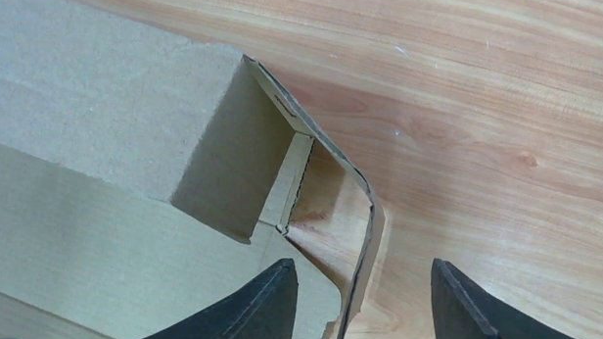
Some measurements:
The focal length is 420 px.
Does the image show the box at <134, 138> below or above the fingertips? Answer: The box at <134, 138> appears above the fingertips in the image.
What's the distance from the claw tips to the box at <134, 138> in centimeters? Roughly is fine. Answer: The gap is 8 centimetres.
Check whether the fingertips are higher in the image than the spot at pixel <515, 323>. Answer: Yes.
